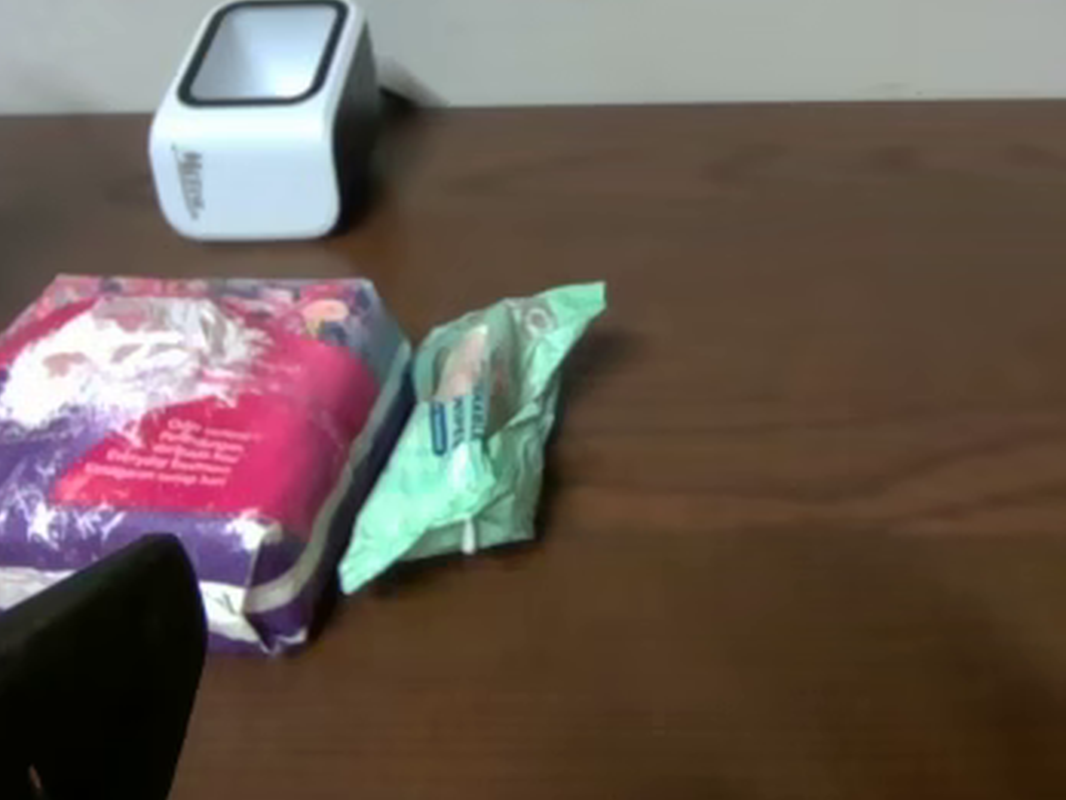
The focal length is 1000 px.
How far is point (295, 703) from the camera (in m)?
0.269
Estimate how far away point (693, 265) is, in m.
0.451
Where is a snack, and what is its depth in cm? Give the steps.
Position in the image: (457, 488)
Edge pixels: (415, 415), (541, 461)
Apparent size = √((541 − 415)² + (461 − 415)²) = 134 px
Real size ≈ 4.1 cm
Depth = focal length × real size / apparent size = 1000 × 4.1 / 134 = 30.6 cm
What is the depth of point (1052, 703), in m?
0.261
